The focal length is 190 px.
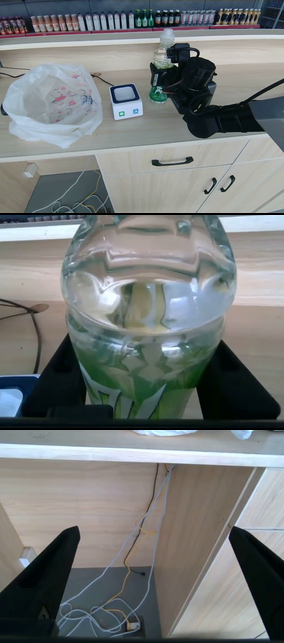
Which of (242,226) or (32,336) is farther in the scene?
(32,336)

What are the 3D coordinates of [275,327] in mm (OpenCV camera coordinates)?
(234, 11, 365)

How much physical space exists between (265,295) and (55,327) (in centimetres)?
43.2

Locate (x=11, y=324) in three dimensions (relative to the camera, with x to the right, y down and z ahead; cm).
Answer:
(-27.9, 0.7, 38.7)

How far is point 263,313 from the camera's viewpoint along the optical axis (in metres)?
0.405

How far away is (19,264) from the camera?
431mm

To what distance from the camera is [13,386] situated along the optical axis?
6.39 inches

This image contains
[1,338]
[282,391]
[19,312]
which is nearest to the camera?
[282,391]

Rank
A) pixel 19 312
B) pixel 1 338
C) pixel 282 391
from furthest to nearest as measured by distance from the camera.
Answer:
pixel 19 312 > pixel 1 338 > pixel 282 391

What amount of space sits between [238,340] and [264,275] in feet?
0.507

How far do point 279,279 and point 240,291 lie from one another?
69 mm

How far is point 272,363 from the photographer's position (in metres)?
0.293

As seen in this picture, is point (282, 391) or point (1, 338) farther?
point (1, 338)

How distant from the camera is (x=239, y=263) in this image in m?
0.386

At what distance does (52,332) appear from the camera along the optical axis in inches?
14.22

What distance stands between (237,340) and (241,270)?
0.483ft

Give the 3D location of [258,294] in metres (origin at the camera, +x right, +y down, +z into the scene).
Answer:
(0.235, -0.055, 0.418)

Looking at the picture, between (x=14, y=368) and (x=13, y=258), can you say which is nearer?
(x=14, y=368)

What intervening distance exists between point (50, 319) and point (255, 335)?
1.287 feet

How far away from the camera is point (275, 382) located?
26.4 cm

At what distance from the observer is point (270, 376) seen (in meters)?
0.273

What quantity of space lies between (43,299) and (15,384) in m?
0.358

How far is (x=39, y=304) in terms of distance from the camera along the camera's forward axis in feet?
1.504
